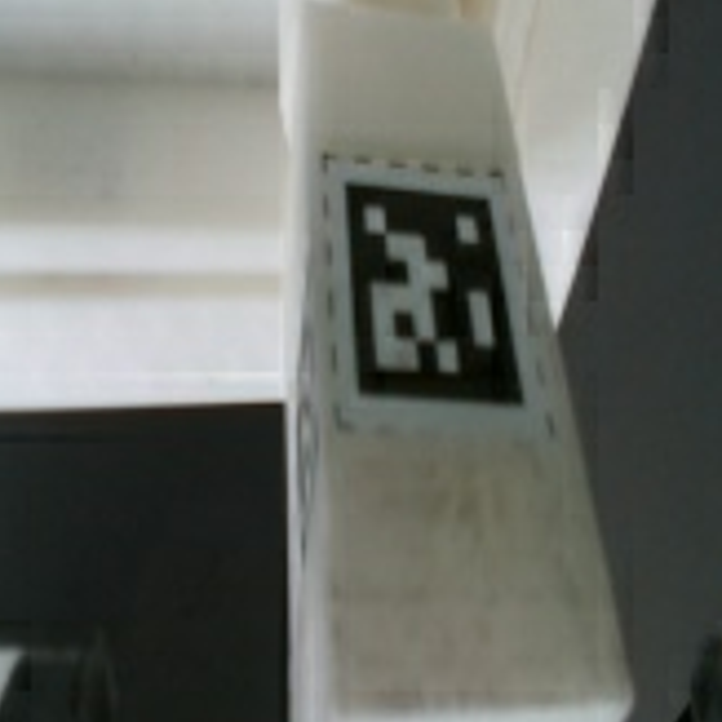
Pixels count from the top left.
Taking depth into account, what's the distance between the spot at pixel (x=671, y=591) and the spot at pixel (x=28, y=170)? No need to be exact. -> 10 inches.
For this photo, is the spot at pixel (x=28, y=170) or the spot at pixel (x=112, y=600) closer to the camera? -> The spot at pixel (x=28, y=170).
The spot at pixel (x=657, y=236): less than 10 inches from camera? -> Yes.
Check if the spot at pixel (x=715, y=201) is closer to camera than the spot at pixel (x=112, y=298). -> No.
